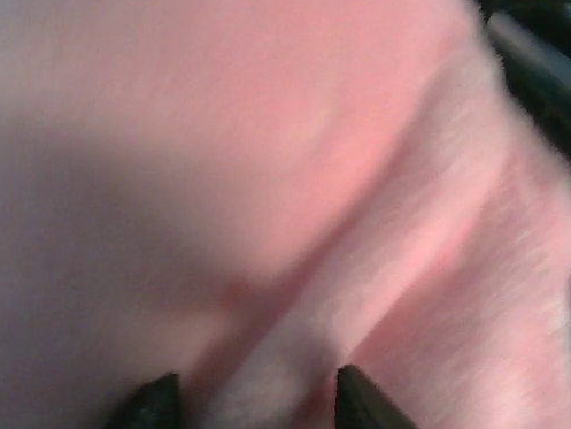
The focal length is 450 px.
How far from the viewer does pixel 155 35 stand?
103 mm

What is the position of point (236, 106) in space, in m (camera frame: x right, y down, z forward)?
(-0.012, -0.026, 0.110)

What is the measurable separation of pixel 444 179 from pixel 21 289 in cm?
10.5

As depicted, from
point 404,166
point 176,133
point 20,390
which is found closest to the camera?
point 20,390

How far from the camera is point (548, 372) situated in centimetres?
12.8

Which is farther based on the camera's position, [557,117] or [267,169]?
[557,117]

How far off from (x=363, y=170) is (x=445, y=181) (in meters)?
0.02

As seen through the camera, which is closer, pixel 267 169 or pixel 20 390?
pixel 20 390

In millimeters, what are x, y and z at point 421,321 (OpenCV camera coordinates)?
(34, 27, 115)

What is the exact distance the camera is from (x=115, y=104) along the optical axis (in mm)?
99

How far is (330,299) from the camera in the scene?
10.5cm

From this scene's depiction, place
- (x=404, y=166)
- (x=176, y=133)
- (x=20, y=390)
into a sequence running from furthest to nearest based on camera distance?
(x=404, y=166), (x=176, y=133), (x=20, y=390)

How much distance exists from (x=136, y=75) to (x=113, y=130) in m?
0.01

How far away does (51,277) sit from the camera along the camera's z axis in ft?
0.29

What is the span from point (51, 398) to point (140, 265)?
31 millimetres

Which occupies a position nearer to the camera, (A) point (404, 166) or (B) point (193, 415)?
(B) point (193, 415)

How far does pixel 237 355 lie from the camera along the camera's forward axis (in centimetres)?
9.6

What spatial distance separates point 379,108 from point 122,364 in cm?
9.2

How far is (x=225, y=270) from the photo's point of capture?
4.02 inches

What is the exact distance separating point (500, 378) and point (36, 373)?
0.359 ft

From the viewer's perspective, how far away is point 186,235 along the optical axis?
10.1cm

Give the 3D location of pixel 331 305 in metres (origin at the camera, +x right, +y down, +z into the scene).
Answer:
(0.011, 0.021, 0.104)

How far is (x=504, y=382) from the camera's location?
11.7 cm
